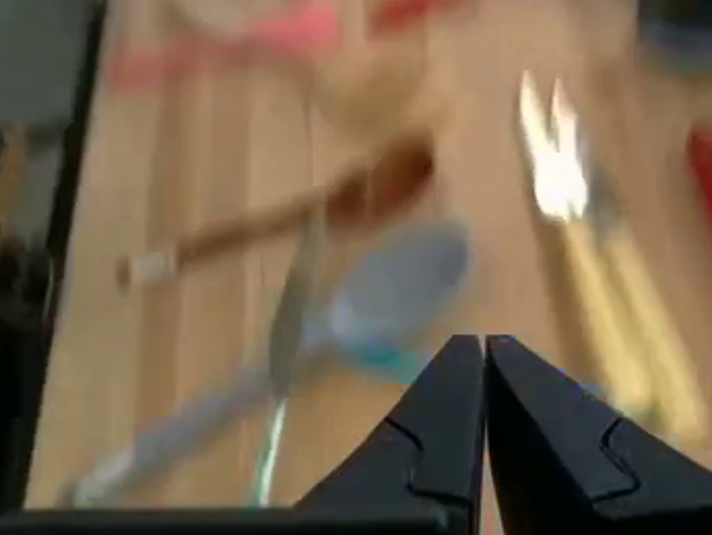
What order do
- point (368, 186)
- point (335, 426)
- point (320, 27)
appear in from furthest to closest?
point (320, 27)
point (368, 186)
point (335, 426)

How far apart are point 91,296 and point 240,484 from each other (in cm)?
17.6

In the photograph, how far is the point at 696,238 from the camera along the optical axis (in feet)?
1.060

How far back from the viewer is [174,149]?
494mm

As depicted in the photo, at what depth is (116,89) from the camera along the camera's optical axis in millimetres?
548

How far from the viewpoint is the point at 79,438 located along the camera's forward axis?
1.364 feet

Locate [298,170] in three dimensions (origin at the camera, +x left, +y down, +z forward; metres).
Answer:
(0.036, -0.063, 0.442)

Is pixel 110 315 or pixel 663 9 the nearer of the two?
pixel 663 9

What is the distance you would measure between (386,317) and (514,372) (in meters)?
0.263

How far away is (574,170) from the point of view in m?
0.362

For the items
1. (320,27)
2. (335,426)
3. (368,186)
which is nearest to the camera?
(335,426)

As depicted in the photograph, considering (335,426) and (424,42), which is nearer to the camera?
(335,426)

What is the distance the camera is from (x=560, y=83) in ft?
1.290

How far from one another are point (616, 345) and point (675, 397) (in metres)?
0.036

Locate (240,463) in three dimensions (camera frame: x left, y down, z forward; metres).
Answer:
(0.060, 0.104, 0.369)

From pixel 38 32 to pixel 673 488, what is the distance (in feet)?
2.365

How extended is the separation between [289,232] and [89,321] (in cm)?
14.5

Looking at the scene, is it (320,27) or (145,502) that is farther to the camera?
(320,27)

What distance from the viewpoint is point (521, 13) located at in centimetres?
42.8

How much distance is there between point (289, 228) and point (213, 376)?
9.9 cm

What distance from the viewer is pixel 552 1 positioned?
42.3cm

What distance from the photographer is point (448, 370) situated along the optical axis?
88 millimetres

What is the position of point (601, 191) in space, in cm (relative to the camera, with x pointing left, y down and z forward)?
(-13.3, -4.1, 35.1)
